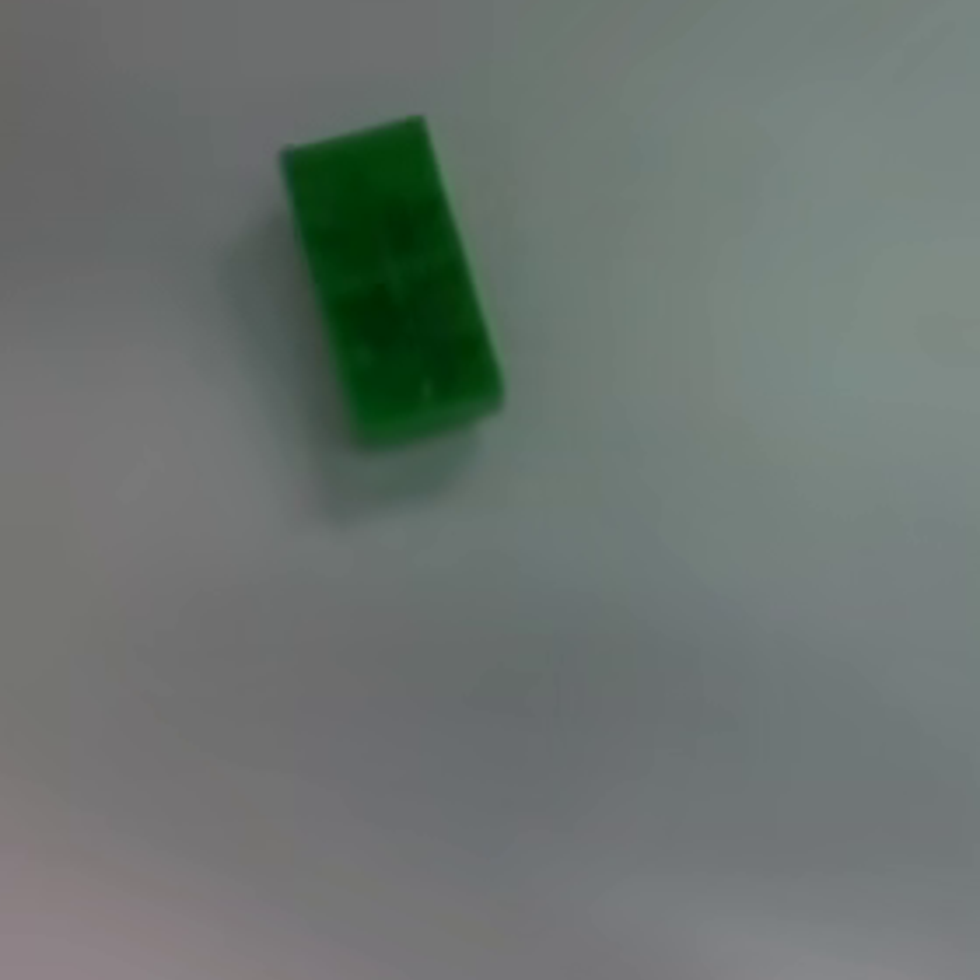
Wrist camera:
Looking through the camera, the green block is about 22 centimetres away.
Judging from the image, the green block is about 3 centimetres long.
